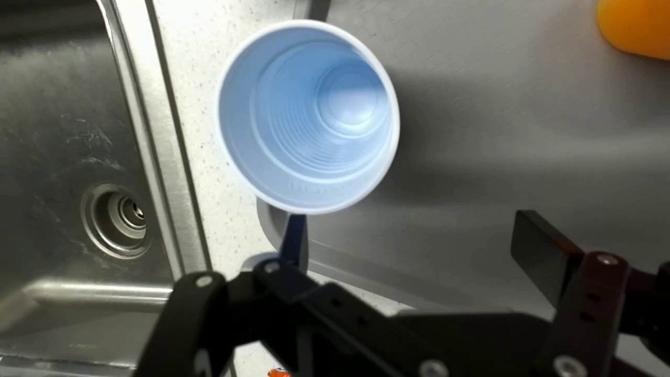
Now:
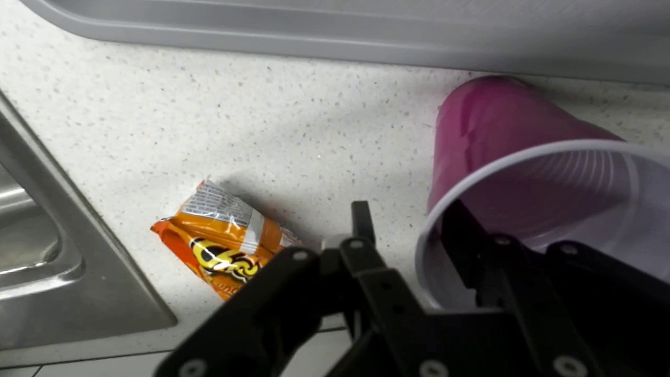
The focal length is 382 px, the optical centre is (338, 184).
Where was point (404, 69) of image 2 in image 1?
hidden
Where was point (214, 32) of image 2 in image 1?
[378, 285]
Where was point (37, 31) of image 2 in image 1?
[257, 243]
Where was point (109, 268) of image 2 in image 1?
out of view
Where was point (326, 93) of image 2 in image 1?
hidden
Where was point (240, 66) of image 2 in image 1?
[380, 297]
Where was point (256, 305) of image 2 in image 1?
on the gripper
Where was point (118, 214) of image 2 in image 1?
[245, 356]
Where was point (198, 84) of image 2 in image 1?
hidden
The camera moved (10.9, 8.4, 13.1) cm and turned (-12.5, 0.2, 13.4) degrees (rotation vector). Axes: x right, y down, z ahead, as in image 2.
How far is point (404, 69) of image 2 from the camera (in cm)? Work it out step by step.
Same point in image 1: hidden, so can't triangulate
Estimated depth ≈ 21.7 cm
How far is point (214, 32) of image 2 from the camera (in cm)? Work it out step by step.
Same point in image 1: (378, 285)
Lens distortion: small
With the camera's turn undone = (378, 285) rotated by (12.5, -0.2, -13.4) degrees = (388, 189)
Shift in x = 388 − 214 = 174 px
Pixels from centre = 388 − 338 = 50 px
Depth = (focal length × move right − pixels from centre × move ahead) / shift = (382 × 10.9 − 50 × 13.1) / 174 = (4163.8 − 655) / 174 = 3508.8 / 174 = 20.2 cm
